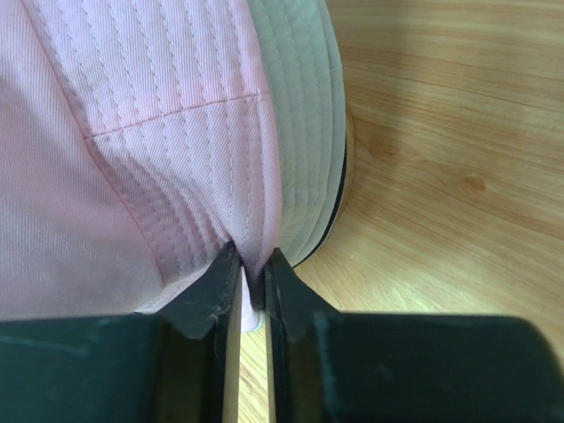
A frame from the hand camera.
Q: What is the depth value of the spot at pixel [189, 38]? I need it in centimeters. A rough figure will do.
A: 11
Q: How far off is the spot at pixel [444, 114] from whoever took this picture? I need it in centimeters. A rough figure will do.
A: 18
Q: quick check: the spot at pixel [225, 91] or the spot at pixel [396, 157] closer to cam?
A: spot at pixel [225, 91]
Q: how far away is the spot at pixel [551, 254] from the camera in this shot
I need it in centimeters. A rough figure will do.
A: 16
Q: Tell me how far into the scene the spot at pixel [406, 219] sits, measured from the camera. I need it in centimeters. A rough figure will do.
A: 20
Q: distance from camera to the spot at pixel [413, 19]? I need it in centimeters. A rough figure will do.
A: 19
